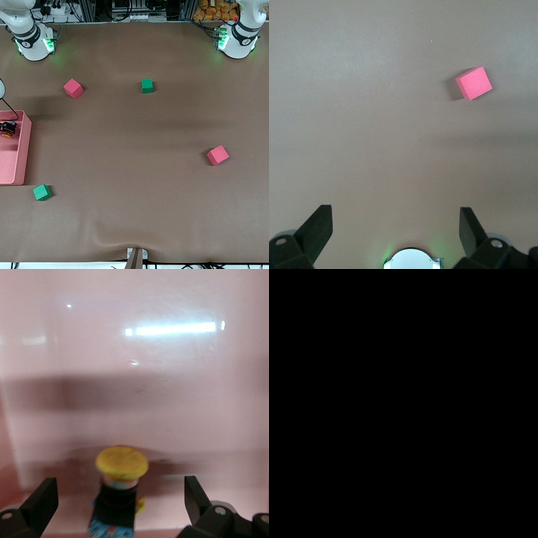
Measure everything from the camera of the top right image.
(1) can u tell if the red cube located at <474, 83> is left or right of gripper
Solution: right
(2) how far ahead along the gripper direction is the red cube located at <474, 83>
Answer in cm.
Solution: 36
